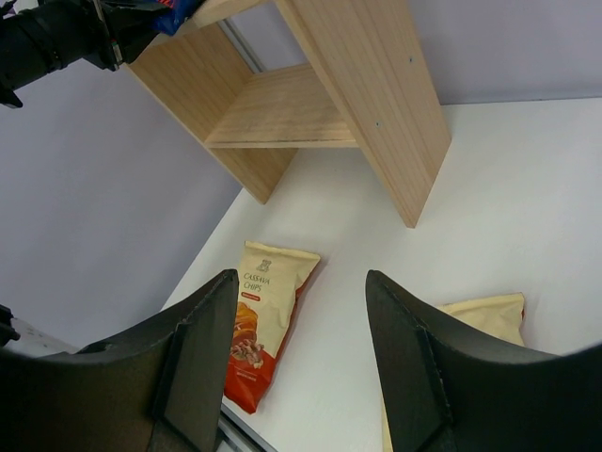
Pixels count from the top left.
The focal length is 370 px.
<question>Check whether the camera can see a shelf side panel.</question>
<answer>yes</answer>
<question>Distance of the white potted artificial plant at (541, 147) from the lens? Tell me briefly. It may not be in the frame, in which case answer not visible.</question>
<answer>not visible</answer>
